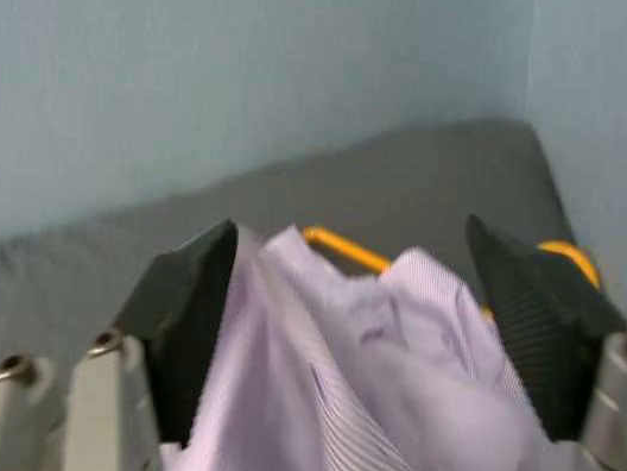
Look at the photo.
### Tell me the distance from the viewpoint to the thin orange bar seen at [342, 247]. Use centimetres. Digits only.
42

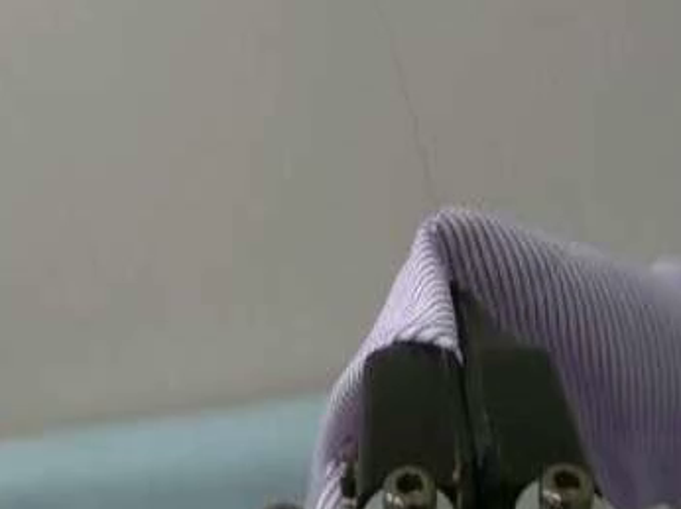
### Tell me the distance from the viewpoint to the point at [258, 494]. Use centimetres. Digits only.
89

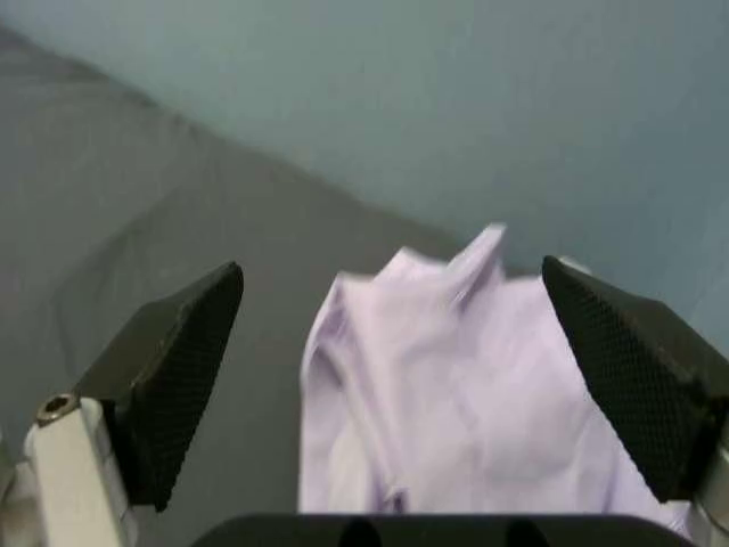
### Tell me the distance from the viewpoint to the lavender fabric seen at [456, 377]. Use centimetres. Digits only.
28

